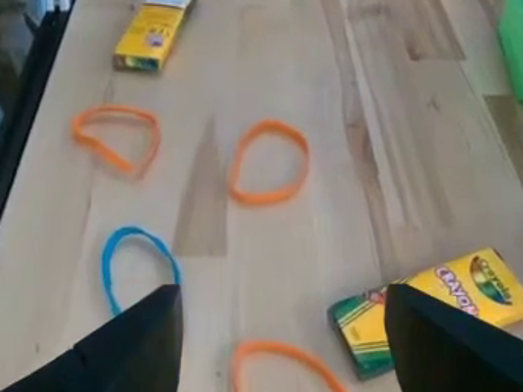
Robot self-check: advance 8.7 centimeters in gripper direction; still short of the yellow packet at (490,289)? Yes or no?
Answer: Yes.
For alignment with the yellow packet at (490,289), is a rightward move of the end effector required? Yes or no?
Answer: Yes.
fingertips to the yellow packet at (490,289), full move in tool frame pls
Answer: Right by 11.2 centimeters, down by 6.6 centimeters, forward by 12.3 centimeters.
